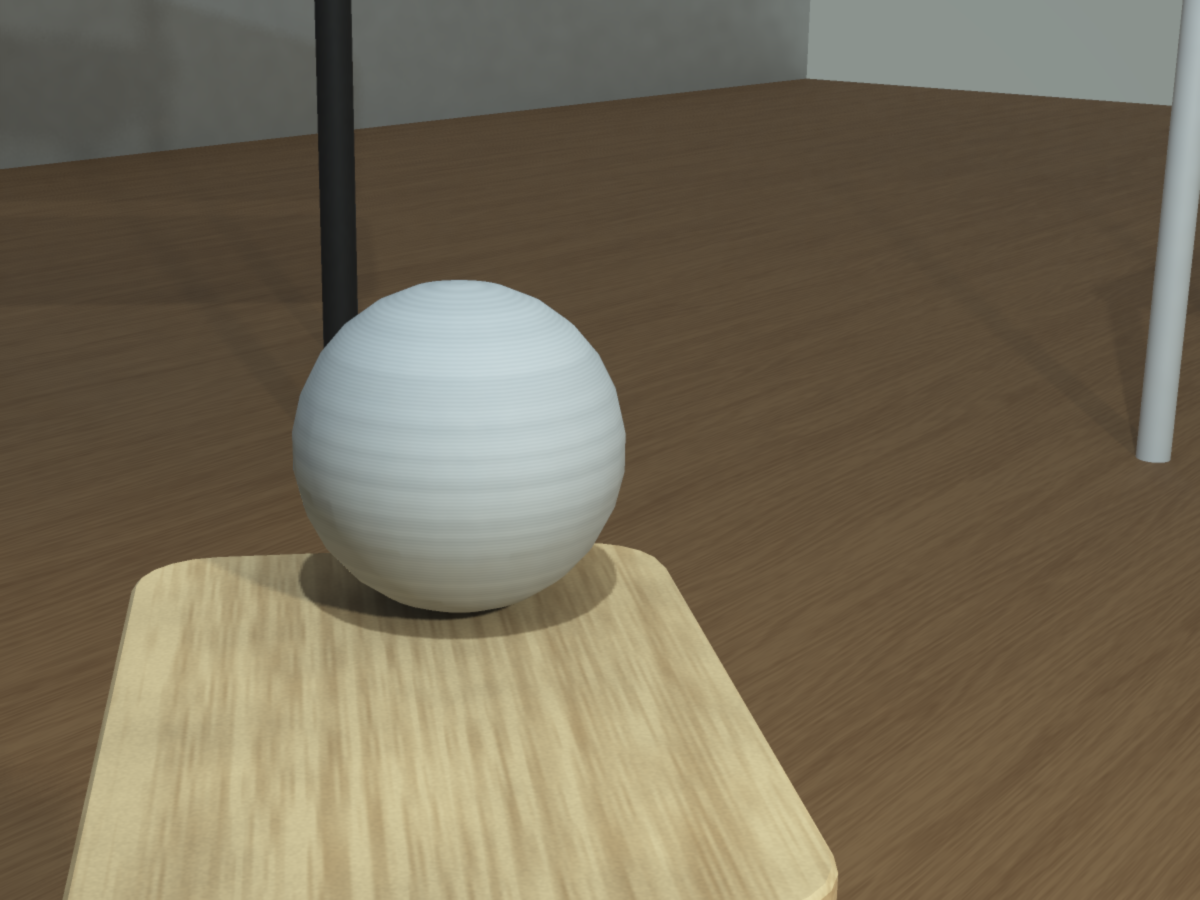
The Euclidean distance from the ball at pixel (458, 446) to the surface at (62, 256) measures 2114 mm.
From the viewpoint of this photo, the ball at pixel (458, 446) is 334 mm away.
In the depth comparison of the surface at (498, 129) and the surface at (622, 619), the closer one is the surface at (622, 619).
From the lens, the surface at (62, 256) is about 2326 mm away.
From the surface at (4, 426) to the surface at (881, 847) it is 964 mm.
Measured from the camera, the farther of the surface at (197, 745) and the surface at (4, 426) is the surface at (4, 426).
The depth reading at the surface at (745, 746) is 313 mm.
